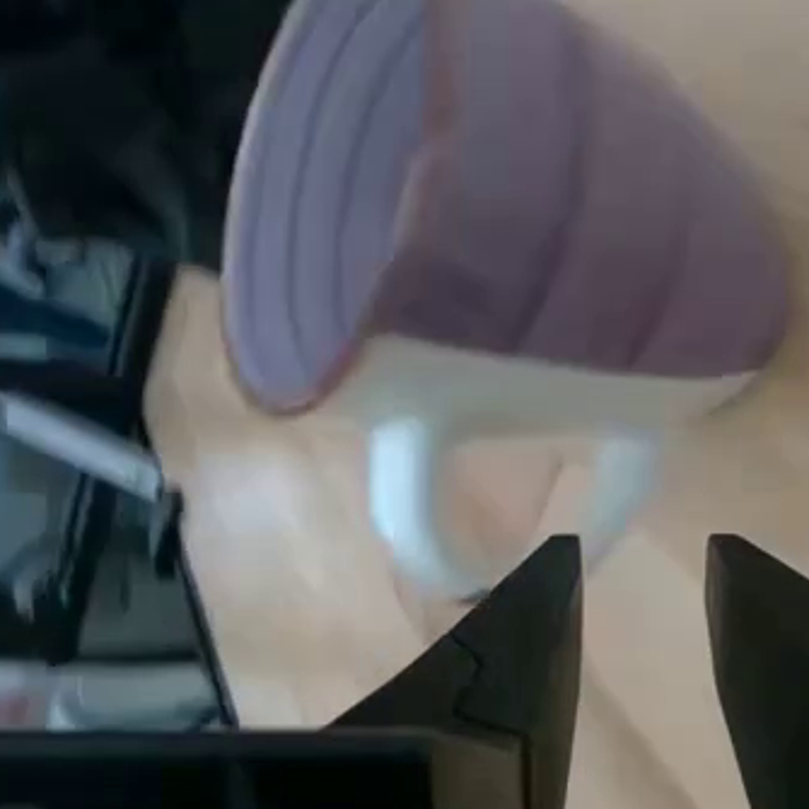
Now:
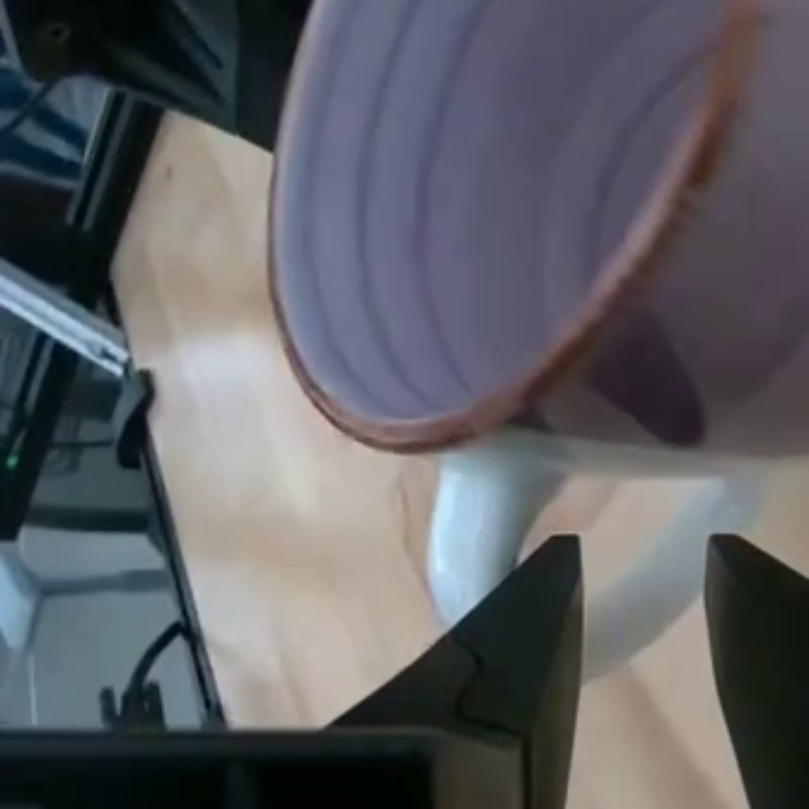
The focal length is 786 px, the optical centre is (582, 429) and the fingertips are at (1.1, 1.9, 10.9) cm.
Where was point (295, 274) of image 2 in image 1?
[238, 303]
